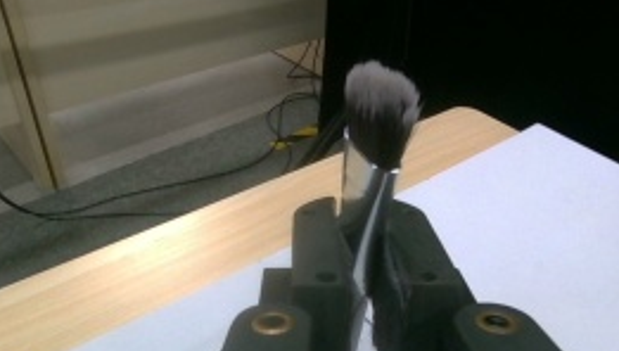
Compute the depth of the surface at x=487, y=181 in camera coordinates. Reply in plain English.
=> Around 51.3 centimeters.
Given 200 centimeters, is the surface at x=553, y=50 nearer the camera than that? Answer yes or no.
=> yes
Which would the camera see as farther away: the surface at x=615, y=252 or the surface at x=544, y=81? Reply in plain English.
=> The surface at x=544, y=81 sits farther back.
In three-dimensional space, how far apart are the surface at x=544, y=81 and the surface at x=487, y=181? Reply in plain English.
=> Looks like 79.0 centimeters.
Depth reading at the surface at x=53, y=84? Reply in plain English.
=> 134.6 centimeters.
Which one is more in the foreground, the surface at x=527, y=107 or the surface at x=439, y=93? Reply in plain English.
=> the surface at x=527, y=107
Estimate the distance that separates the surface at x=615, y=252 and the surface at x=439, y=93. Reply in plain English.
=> Somewhere around 108.3 centimeters.
